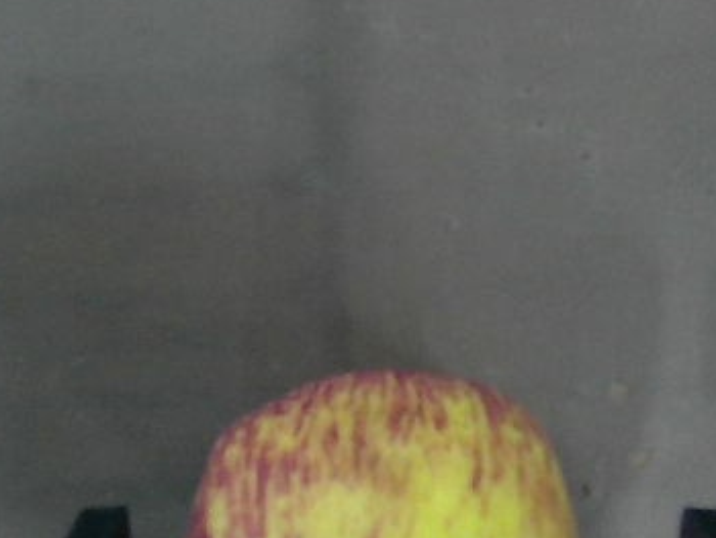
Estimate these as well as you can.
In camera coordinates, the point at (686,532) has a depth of 14 cm.
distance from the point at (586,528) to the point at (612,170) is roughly 7 cm
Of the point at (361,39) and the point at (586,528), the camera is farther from the point at (586,528).
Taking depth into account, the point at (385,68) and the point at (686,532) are 9 cm apart.
